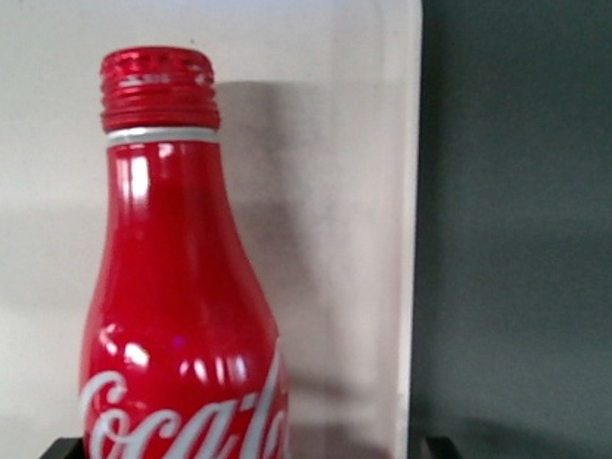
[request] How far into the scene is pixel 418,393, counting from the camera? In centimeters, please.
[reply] 16.8 centimeters.
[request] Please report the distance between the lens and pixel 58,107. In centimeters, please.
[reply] 17.3 centimeters.
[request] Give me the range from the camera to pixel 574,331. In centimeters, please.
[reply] 15.8 centimeters.
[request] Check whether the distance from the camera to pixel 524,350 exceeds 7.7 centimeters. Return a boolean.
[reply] True
